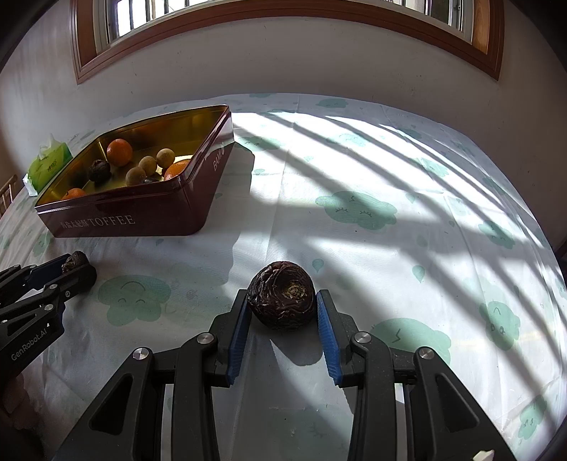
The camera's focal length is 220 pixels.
camera distance: pixel 458,214 less than pixel 320,345? (yes/no)
no
camera distance: pixel 446,335 less than pixel 396,354? (yes/no)
no
camera distance: pixel 124,127 less than pixel 134,195? (yes/no)
no
